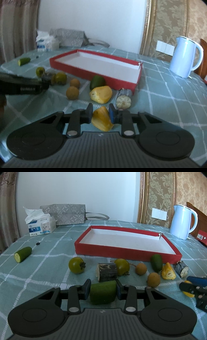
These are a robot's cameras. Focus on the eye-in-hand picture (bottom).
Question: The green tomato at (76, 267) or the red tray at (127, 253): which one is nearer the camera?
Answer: I'd say the green tomato.

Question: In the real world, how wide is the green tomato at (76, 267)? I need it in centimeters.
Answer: About 3.4 centimeters.

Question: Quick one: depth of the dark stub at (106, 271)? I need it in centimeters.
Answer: I'd estimate 16.6 centimeters.

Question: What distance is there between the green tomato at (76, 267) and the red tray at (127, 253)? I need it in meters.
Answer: It comes to 0.126 meters.

